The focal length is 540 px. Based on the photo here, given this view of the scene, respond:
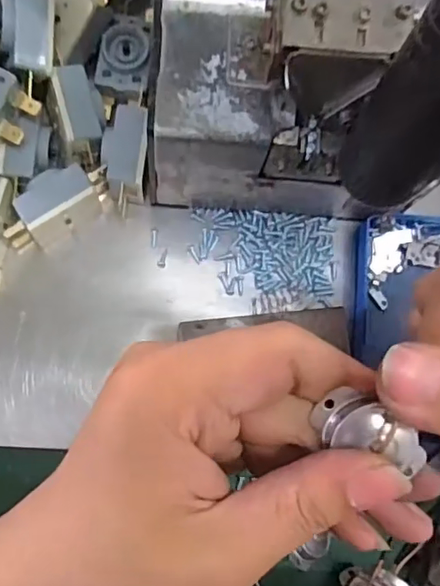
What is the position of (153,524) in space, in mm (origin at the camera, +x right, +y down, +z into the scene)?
(-19, 65, 142)

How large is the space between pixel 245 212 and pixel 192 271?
4.0 cm

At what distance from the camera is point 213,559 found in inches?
5.78

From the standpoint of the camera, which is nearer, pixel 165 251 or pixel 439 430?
pixel 439 430

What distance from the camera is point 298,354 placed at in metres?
0.15

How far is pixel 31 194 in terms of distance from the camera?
0.854 ft

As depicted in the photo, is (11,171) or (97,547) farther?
(11,171)

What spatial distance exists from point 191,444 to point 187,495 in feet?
0.05

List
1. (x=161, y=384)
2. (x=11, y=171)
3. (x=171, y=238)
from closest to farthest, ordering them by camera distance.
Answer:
1. (x=161, y=384)
2. (x=11, y=171)
3. (x=171, y=238)

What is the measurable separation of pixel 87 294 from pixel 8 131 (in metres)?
0.08

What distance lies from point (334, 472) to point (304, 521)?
1.6 centimetres

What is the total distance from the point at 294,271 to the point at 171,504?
16.9cm

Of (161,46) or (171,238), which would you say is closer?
(161,46)

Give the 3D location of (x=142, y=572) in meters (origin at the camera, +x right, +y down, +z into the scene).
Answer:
(-0.022, 0.081, 0.144)

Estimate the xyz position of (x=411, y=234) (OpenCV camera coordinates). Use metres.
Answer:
(0.096, -0.027, 0.293)

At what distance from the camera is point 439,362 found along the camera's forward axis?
0.14 meters

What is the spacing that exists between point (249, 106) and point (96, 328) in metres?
0.13

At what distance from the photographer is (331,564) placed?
0.29 m

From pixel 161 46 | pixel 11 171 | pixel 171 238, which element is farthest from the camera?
pixel 171 238

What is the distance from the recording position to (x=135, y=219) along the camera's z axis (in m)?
0.29

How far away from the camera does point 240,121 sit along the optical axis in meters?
0.22

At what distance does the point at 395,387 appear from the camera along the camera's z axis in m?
0.14

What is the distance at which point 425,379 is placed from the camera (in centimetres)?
13.8
